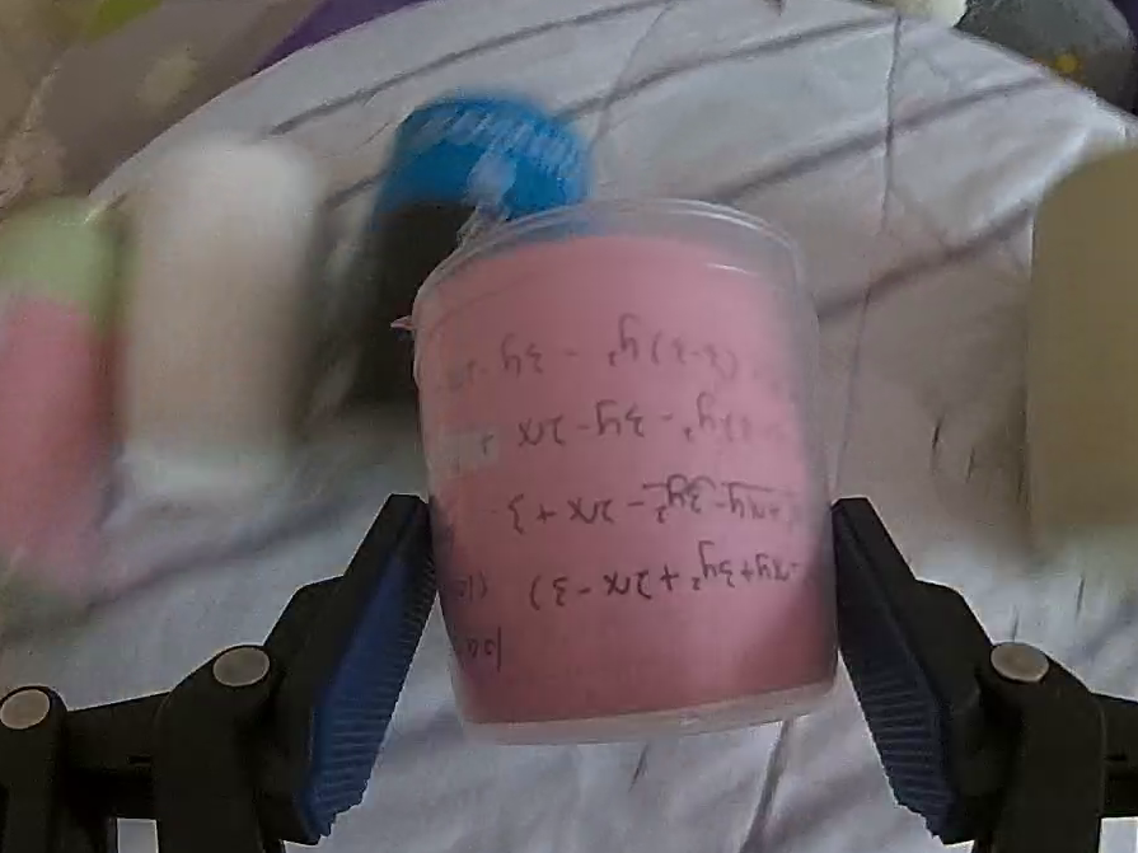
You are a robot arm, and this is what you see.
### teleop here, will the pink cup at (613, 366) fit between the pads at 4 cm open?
No

